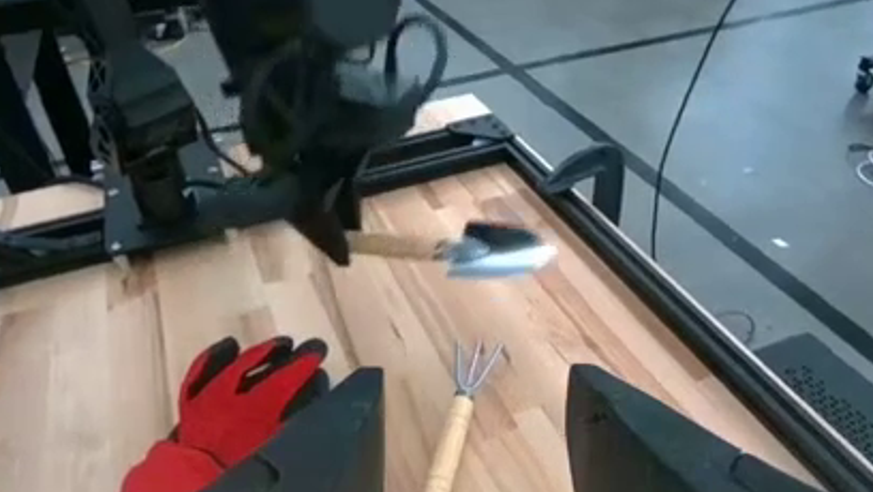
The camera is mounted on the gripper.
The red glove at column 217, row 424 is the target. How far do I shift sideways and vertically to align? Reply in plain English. The offset is 0.139 m to the left and 0.190 m down.
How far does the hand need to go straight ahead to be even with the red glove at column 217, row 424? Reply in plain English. 0.288 m in the pointing direction.
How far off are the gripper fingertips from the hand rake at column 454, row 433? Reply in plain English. roughly 0.370 m
